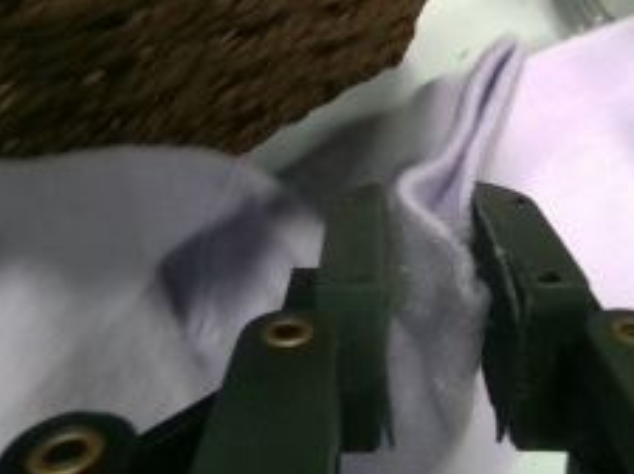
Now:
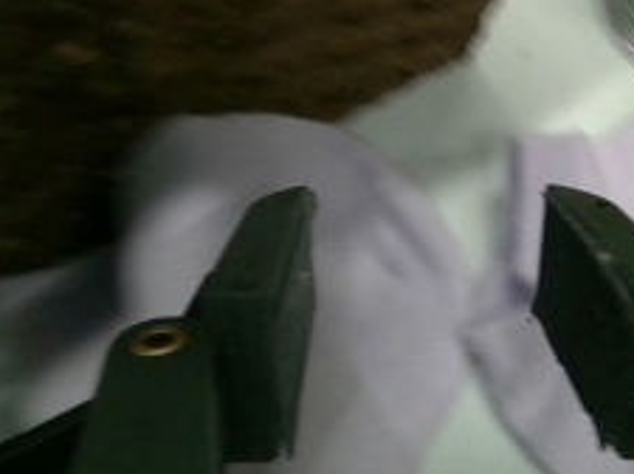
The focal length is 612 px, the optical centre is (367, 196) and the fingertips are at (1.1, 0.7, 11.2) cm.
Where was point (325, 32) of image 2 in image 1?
[220, 48]
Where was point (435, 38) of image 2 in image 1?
[355, 43]
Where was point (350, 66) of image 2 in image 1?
[257, 84]
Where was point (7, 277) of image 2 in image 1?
out of view
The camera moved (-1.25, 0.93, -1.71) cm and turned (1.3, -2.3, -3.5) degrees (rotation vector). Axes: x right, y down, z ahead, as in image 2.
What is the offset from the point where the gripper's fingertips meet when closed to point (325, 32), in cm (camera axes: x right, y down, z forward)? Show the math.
Match in image 1: (220, 48)
Lens distortion: small
With the camera's turn undone = (220, 48) rotated by (-1.3, 2.3, 3.5) degrees = (255, 56)
Disparity in x = 255 - 325 = -70 px
Pixels from centre = 255 - 367 = -112 px
Depth = (focal length * move right - pixels from centre * move ahead) / disparity = (612 * (-1.25) - (-112) * (-1.71)) / (-70) = (-765 - 191.52) / (-70) = -956.52 / (-70) = 13.7 cm
Right of the camera = (x - centre x) * depth / focal length = (325 - 367) * 13.7 / 612 = -0.9 cm
Down from the camera = (y - centre y) * depth / focal length = (32 - 196) * 13.7 / 612 = -3.7 cm
Offset = (right, down, depth) - fingertips = (-0.9, -3.7, 13.7) - (1.1, 0.7, 11.2) = (-2.0, -4.4, 2.5) cm
Between the fingers? no
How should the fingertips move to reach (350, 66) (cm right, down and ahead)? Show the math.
Match in image 1: (257, 84)
Lens distortion: small
With the camera's turn undone = (257, 84) rotated by (-1.3, 2.3, 3.5) degrees = (289, 93)
Disparity in x = 289 - 350 = -61 px
Pixels from centre = 289 - 367 = -78 px
Depth = (focal length * move right - pixels from centre * move ahead) / disparity = (612 * (-1.25) - (-78) * (-1.71)) / (-61) = (-765 - 133.38) / (-61) = -898.38 / (-61) = 14.7 cm
Right of the camera = (x - centre x) * depth / focal length = (350 - 367) * 14.7 / 612 = -0.4 cm
Down from the camera = (y - centre y) * depth / focal length = (66 - 196) * 14.7 / 612 = -3.1 cm
Offset = (right, down, depth) - fingertips = (-0.4, -3.1, 14.7) - (1.1, 0.7, 11.2) = (-1.5, -3.8, 3.5) cm
Between the fingers? no
